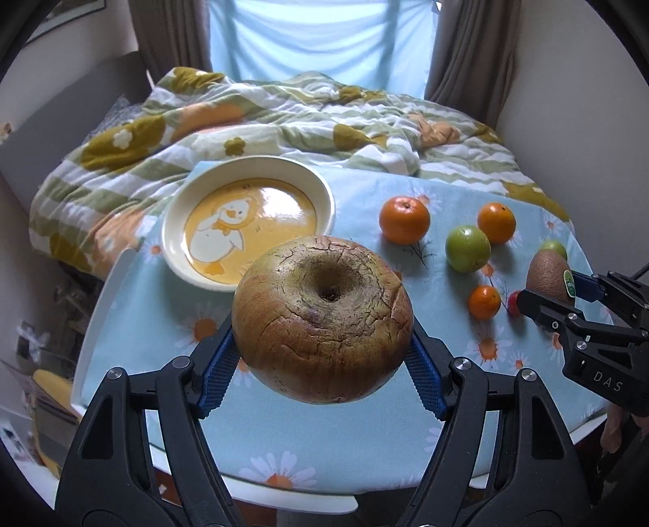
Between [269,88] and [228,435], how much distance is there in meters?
1.004

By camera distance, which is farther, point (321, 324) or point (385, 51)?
point (385, 51)

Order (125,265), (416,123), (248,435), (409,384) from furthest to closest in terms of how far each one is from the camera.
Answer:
(416,123) > (125,265) > (409,384) > (248,435)

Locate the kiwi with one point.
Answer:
(548, 279)

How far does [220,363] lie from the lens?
77 mm

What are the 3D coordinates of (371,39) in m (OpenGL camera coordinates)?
(0.277, 1.174, -1.026)

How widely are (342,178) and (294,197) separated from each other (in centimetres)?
8.3

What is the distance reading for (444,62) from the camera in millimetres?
955

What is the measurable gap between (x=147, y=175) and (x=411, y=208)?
0.729 meters

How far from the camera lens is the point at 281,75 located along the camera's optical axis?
1.230 meters

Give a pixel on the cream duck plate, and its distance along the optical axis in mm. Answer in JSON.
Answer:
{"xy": [248, 221], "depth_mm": 284}

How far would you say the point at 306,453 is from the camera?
0.494 ft

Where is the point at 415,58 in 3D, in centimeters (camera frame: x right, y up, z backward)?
(54.4, 111.2, -107.8)

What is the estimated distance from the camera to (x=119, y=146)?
58.2cm

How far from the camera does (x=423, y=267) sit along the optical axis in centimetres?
26.3

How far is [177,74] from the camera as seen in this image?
750 millimetres

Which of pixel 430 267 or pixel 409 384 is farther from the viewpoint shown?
pixel 430 267

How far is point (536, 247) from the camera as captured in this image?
11.38 inches

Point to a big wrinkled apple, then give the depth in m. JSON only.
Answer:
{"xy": [322, 320], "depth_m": 0.074}

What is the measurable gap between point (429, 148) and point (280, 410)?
0.874 metres
